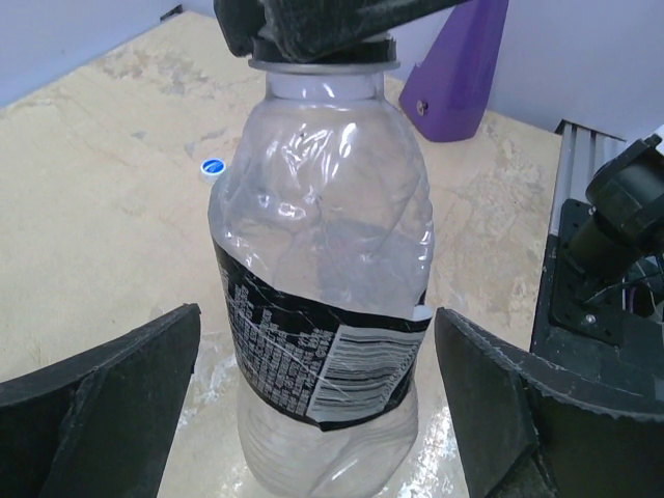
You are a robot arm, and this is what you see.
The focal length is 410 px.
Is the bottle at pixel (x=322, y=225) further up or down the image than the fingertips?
Up.
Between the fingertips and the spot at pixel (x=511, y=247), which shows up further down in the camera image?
The fingertips.
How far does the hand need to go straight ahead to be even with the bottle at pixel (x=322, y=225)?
0.3 inches.
